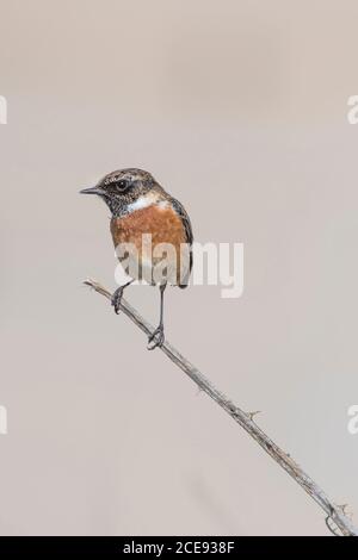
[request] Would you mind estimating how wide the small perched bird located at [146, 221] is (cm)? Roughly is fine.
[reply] 4 centimeters
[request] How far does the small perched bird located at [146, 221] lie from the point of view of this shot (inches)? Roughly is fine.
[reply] 23 inches
